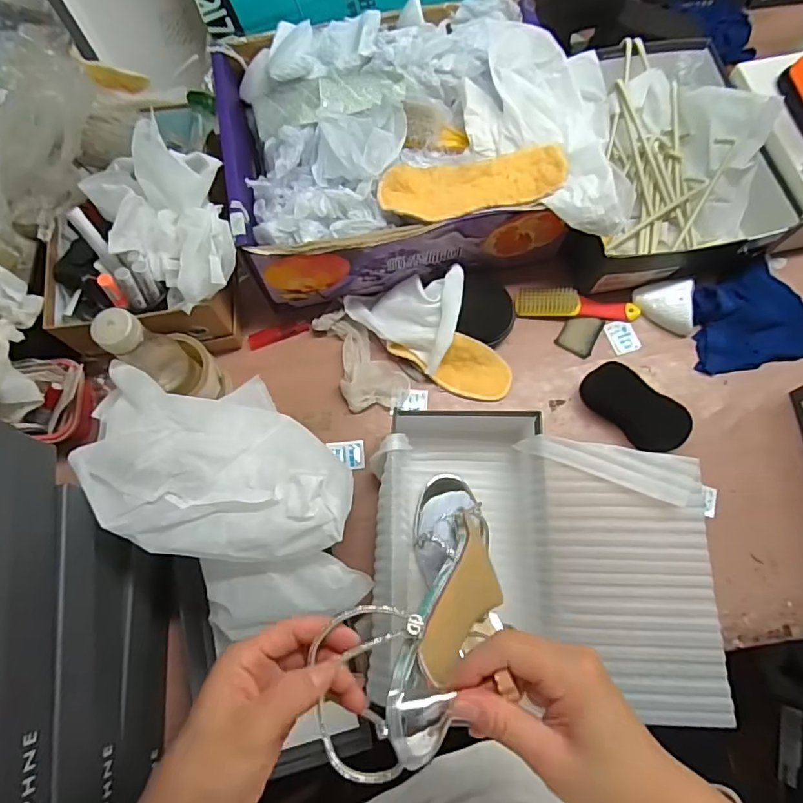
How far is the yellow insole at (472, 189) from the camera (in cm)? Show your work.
Opposite edges: (376, 198), (567, 173)
Physical size across the line of sight ≈ 21.2 cm
Size in pixels = √((567 - 376)² + (198 - 173)²) = 193 px
Focal length ≈ 520 px
Depth = focal length × physical size / size in pixels = 520 × 21.2 / 193 = 57.1 cm
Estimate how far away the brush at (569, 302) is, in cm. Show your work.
Opposite edges: (514, 303), (639, 307)
Physical size across the line of sight ≈ 16.3 cm
Size in pixels = √((639 - 514)² + (307 - 303)²) = 125 px
Depth = focal length × physical size / size in pixels = 520 × 16.3 / 125 = 67.8 cm
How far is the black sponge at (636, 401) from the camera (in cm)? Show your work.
Opposite edges: (585, 376), (683, 444)
Physical size across the line of sight ≈ 14.4 cm
Size in pixels = √((683 - 585)² + (444 - 376)²) = 119 px
Depth = focal length × physical size / size in pixels = 520 × 14.4 / 119 = 62.9 cm
